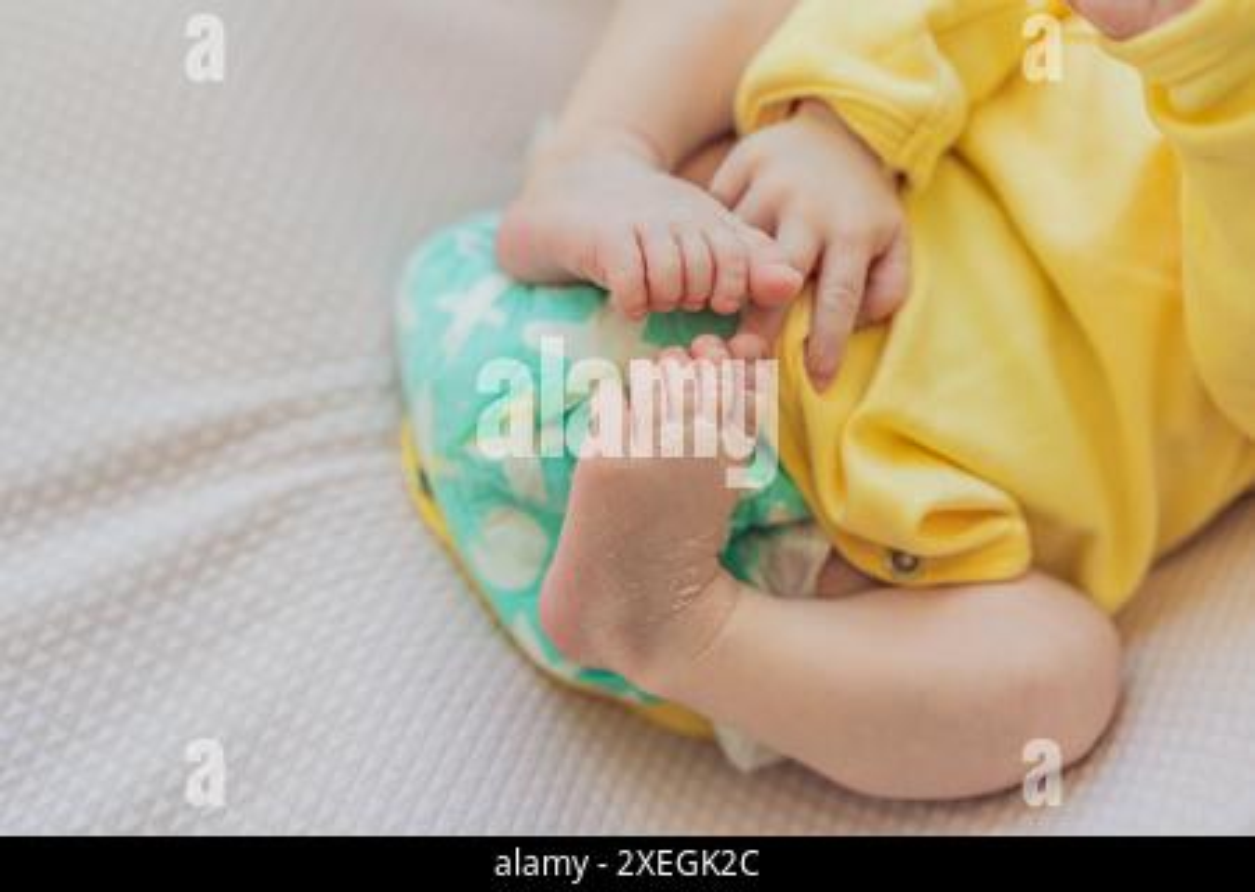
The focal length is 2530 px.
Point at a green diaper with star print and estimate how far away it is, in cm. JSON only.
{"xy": [531, 491], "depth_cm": 68.3}
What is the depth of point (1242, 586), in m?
0.69
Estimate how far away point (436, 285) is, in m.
0.73
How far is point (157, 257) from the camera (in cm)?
73.7
